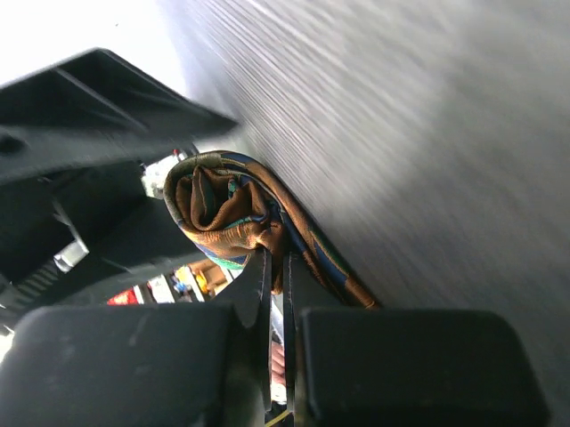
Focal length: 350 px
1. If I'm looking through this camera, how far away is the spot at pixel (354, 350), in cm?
3.4 cm
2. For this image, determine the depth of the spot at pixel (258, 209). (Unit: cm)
14.4 cm
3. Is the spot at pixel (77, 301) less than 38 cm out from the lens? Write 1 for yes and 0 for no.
1
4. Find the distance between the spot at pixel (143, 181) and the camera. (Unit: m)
0.215 m
